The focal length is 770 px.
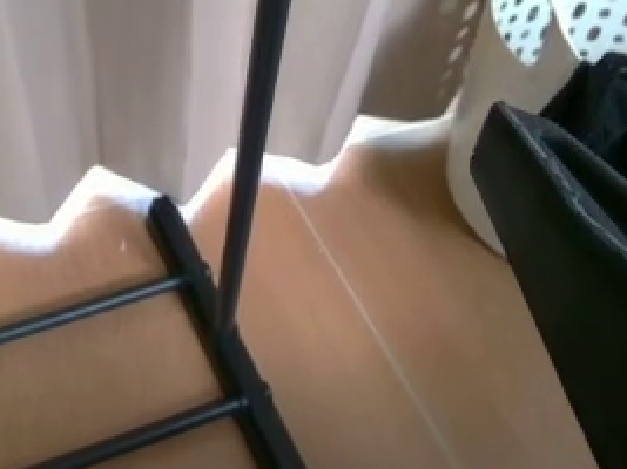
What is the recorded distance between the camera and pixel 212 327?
890mm

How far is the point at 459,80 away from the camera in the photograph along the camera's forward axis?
110.0cm

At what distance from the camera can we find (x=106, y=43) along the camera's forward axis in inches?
32.17

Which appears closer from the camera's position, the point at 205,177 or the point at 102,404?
the point at 102,404

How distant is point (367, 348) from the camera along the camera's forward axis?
0.949 meters

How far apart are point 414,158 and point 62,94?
0.537 metres

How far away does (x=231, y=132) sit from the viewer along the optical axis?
105.0 centimetres

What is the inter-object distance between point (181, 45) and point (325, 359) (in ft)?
1.307

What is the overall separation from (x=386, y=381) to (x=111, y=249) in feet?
1.203

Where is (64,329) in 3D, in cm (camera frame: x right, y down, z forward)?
(-29.3, 11.4, 88.4)

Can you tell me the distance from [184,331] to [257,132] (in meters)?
0.365

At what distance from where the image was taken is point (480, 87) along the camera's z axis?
0.955m

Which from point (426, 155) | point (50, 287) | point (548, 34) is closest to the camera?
point (548, 34)

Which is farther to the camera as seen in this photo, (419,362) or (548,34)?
(419,362)

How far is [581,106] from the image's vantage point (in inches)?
30.50

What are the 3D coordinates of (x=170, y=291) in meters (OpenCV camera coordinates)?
(-0.177, 0.071, 0.941)

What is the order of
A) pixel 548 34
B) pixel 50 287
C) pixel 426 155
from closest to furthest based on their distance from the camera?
1. pixel 548 34
2. pixel 50 287
3. pixel 426 155

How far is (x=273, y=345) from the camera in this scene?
92.7 centimetres

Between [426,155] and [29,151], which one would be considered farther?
[426,155]

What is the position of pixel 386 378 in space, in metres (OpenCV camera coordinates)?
(0.076, 0.162, 0.930)

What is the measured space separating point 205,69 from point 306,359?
35.5cm

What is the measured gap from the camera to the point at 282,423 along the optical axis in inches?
33.13

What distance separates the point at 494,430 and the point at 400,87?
458mm
